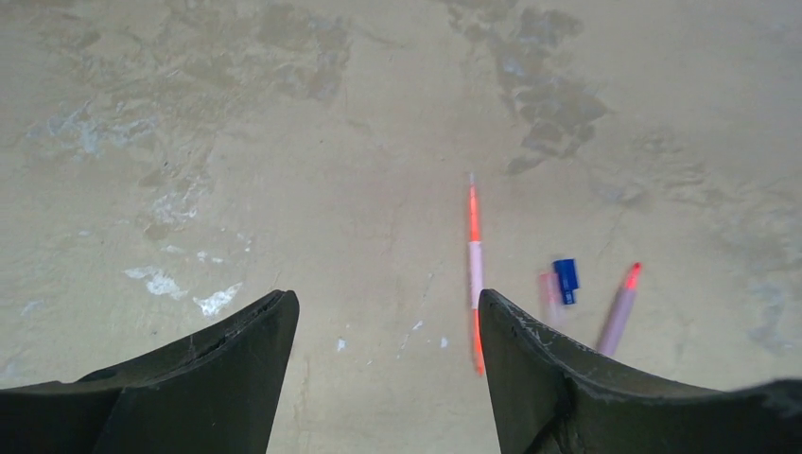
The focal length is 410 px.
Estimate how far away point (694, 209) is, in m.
0.34
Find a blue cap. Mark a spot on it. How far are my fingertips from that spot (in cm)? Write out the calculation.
Where the fingertips would meet: at (386, 297), depth ~ 14.8 cm
Blue cap: at (564, 265), depth ~ 30.3 cm
Ahead = object depth - fingertip depth = 30.3 - 14.8 = 15.5 cm
Right of the fingertips ~ 12.5 cm
Down from the fingertips ~ 0.1 cm
Straight-line distance = sqrt(ahead**2 + right**2 + down**2) = sqrt(15.5**2 + 12.5**2 + 0.1**2) = 19.9 cm
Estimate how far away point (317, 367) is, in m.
0.27
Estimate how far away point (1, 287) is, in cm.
25.0
